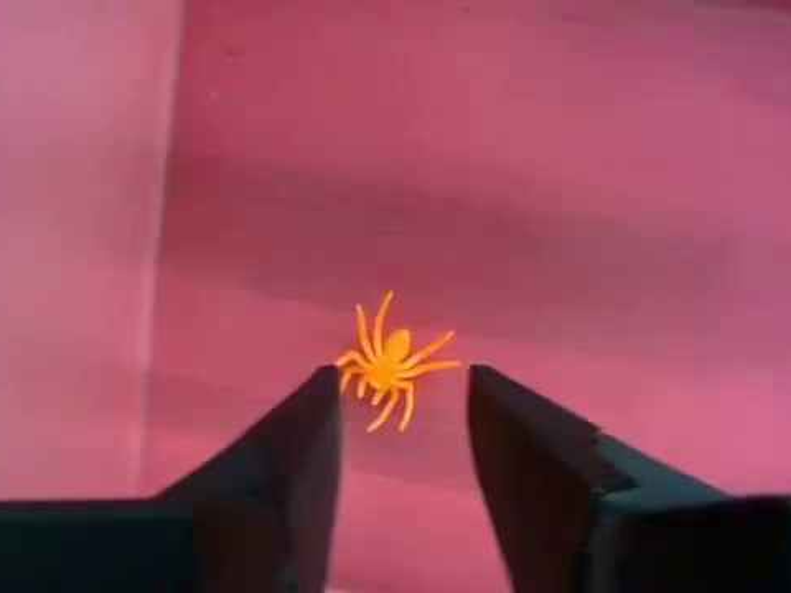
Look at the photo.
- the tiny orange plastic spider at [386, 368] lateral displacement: Left: 4 millimetres.
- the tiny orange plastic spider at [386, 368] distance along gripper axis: 28 millimetres.
